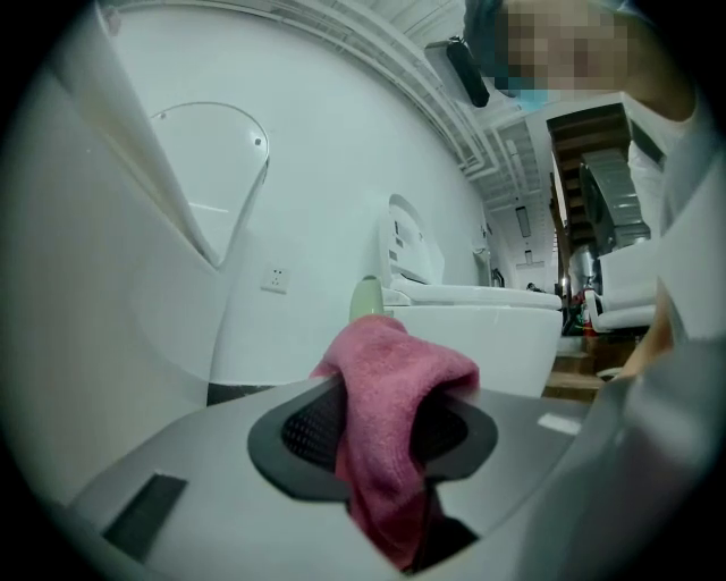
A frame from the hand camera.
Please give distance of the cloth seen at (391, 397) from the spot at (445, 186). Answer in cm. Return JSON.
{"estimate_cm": 193.5}

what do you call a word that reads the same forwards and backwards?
it's called a palindrome.

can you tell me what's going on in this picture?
a gripper is holding a pink cloth in a white-walled room with toilets, while a person with a blurred face leans in at the upper right.

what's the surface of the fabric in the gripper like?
it looks soft and fuzzy, a bit like terry towel.

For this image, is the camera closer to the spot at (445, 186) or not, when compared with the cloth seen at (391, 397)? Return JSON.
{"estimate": false}

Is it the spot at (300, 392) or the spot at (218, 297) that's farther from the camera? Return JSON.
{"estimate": "spot at (218, 297)"}

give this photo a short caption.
gripper holding a cloth near toilets

